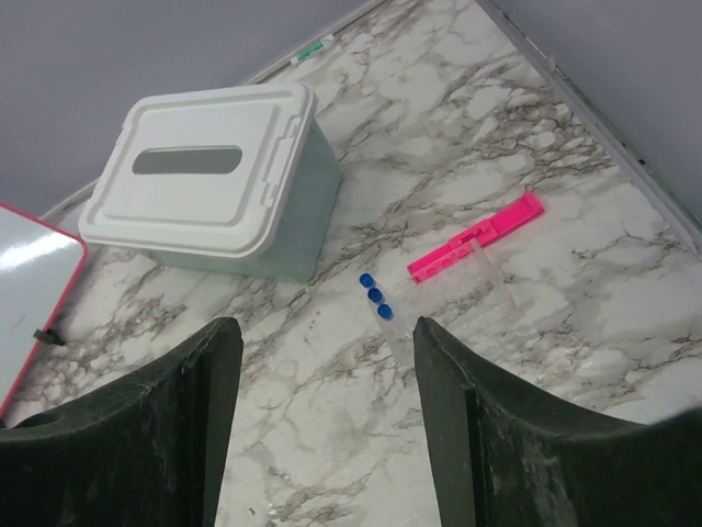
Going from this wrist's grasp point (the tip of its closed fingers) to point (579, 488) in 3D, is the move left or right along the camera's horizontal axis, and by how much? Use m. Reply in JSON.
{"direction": "right", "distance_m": 0.032}

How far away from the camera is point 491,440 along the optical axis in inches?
2.76

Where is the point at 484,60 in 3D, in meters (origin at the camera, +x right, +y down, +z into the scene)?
(0.177, -0.268, 0.632)

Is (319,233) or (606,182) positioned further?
(319,233)

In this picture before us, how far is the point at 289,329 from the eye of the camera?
58.8 centimetres

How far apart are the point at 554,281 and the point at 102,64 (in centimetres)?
71.6

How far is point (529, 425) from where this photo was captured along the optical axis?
65 millimetres

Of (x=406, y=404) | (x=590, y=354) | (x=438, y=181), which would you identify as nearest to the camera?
(x=590, y=354)

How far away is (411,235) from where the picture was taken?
1.882 feet

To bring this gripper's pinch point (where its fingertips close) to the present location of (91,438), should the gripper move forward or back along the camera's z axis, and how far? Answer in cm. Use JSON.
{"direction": "back", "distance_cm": 8.8}

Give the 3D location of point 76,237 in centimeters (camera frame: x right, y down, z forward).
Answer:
(-43.7, -4.1, 74.6)

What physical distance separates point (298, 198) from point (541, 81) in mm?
333

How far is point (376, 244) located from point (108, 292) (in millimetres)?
451

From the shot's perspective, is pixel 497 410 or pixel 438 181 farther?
pixel 438 181

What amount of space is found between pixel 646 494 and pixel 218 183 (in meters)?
0.51

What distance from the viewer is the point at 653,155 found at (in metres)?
0.49

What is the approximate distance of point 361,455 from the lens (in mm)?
495

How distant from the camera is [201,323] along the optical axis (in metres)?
0.65

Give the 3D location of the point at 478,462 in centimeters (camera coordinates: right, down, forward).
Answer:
(2.1, 3.2, 7.6)

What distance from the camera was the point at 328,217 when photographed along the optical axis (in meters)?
0.62

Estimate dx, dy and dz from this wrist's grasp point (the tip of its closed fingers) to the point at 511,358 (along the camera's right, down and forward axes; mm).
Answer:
(168, 75, 326)

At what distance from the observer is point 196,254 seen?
492mm

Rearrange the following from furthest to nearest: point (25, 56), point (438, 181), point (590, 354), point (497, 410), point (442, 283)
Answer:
point (25, 56), point (438, 181), point (442, 283), point (590, 354), point (497, 410)

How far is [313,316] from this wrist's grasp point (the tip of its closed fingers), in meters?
0.44

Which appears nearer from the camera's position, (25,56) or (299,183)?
(299,183)

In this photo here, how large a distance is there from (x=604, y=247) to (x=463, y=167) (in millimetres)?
185

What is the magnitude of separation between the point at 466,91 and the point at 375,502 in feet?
1.65
